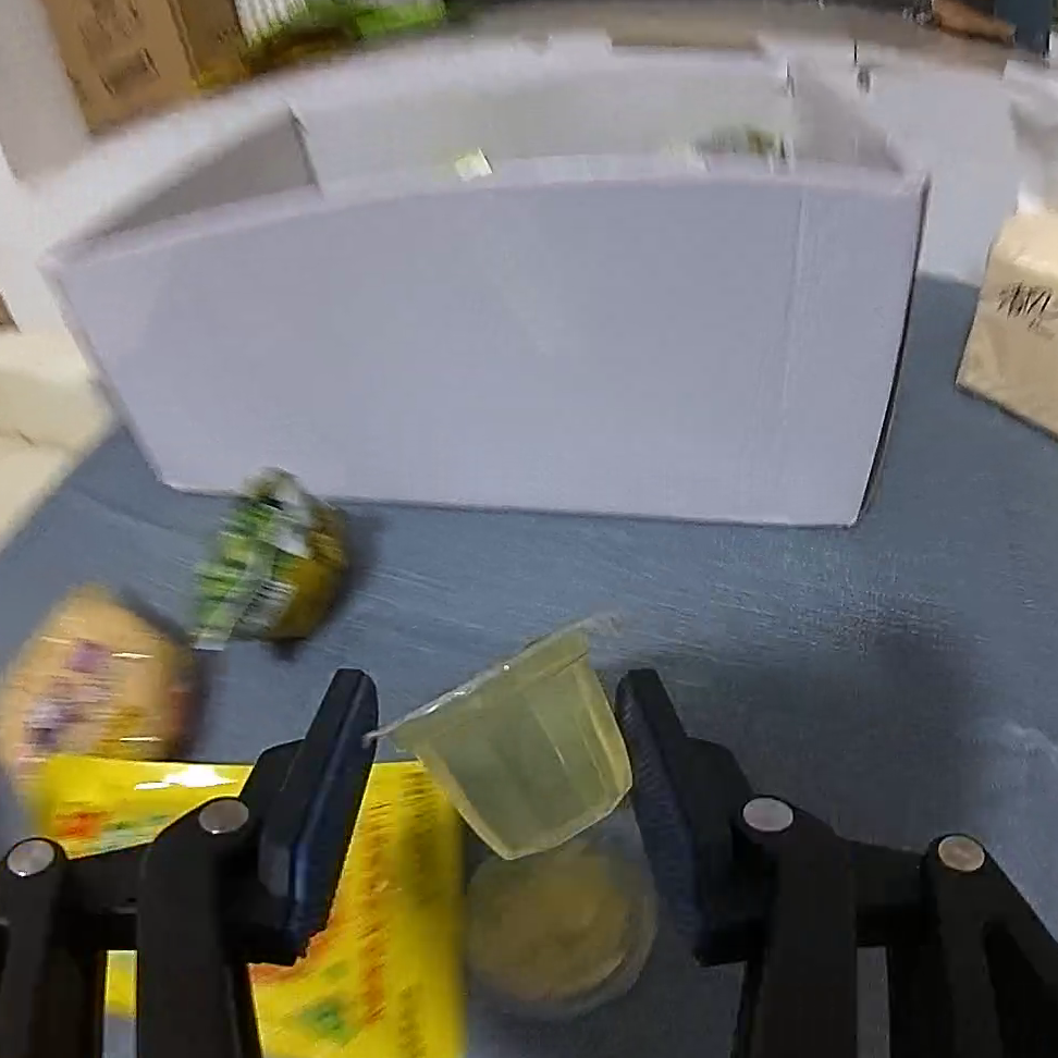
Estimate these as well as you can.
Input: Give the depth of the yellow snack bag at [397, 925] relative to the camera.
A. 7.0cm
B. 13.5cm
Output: B
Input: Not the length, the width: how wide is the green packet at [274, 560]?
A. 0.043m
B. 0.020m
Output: A
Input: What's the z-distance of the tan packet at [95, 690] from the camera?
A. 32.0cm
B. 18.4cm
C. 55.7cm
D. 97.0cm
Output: B
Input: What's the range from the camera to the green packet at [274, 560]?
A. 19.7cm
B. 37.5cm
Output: A
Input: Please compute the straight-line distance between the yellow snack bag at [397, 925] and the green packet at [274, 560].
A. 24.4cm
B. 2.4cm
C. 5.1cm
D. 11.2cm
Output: D
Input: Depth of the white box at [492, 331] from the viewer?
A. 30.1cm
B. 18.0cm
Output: B
